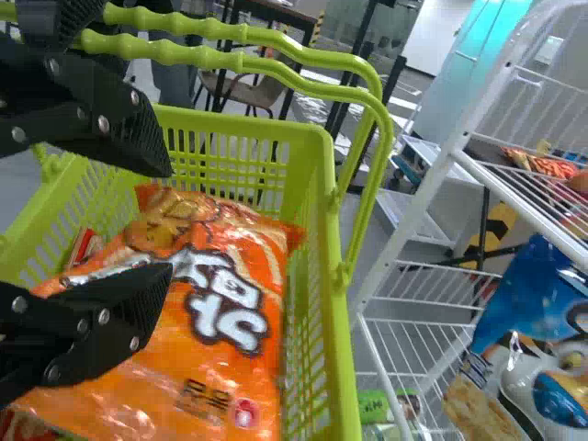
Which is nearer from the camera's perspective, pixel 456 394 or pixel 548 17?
pixel 548 17

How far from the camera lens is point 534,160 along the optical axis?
3.605ft

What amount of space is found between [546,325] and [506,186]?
17.3 cm

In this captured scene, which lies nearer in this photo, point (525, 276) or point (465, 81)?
point (525, 276)

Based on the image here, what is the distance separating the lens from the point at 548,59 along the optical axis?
68.34 inches

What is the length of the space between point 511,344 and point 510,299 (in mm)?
53

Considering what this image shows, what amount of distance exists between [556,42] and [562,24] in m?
0.077

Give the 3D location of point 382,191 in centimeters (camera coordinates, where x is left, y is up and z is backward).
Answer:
(-58.2, 18.5, -249.8)

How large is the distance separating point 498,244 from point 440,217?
45.3 centimetres

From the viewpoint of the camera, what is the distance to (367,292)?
519 mm

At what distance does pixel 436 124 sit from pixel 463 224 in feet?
2.459

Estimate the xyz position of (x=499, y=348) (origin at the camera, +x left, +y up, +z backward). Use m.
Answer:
(-0.233, -0.151, -0.415)

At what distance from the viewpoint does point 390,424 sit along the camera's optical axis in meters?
0.663

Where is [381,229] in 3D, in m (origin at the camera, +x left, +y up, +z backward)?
(-0.508, -0.066, -2.205)

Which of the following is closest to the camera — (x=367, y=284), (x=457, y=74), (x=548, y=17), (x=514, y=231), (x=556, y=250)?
(x=548, y=17)

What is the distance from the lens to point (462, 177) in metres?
1.919

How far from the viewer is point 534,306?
0.401 meters

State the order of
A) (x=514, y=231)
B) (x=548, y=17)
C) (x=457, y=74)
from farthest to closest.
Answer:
(x=457, y=74) > (x=514, y=231) > (x=548, y=17)

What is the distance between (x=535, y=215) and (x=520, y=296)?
16.9cm

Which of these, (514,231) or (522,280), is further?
(514,231)

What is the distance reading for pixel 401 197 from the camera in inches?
98.48

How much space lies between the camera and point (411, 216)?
0.453 m

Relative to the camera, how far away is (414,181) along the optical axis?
9.123 feet
